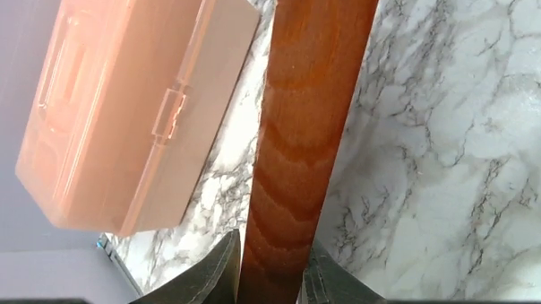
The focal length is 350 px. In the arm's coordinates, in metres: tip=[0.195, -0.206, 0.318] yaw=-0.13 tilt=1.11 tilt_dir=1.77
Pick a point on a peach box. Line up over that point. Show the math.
Peach box: at (146, 56)
Going straight down, the gripper lands at: (428, 242)
Offset right in the picture ~ -0.299 m
Offset up in the picture ~ 0.242 m
Picture right, in the arm's axes = (cos(yaw), sin(yaw)) = (cos(-0.13), sin(-0.13)) = (0.992, -0.130)
Picture up, in the arm's axes = (-sin(yaw), cos(yaw)) = (0.130, 0.992)
Move = offset right * picture right + offset up * picture up = -0.299 * (0.992, -0.130) + 0.242 * (0.130, 0.992) = (-0.265, 0.279) m
Target = tip + move = (0.195, -0.206) + (-0.265, 0.279) = (-0.070, 0.073) m
Length of the move = sqrt((-0.265)**2 + 0.279**2) = 0.385 m
Lined up already (within 0.02 m)? 0.385 >= 0.02, so no
